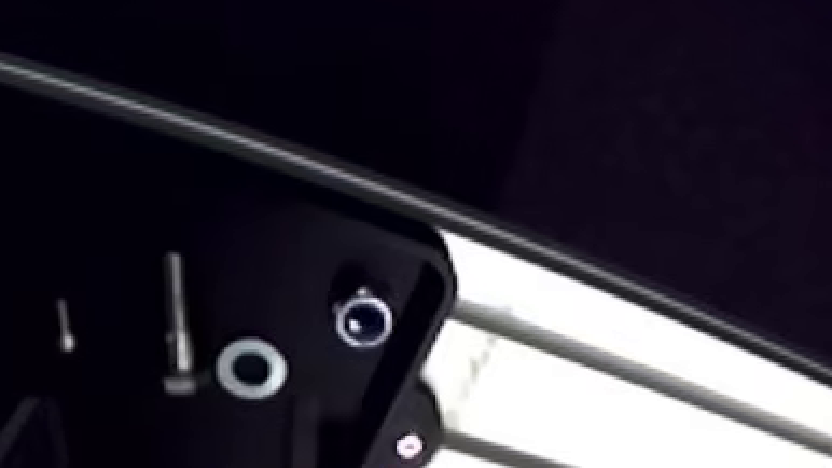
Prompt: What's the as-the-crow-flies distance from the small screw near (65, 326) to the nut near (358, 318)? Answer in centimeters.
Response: 9.8 centimeters.

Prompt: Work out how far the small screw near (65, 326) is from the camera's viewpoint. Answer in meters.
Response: 0.270 meters.

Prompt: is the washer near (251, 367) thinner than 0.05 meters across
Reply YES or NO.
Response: YES.

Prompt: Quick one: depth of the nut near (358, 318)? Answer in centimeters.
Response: 26.4 centimeters.

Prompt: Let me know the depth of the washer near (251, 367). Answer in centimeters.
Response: 28.1 centimeters.

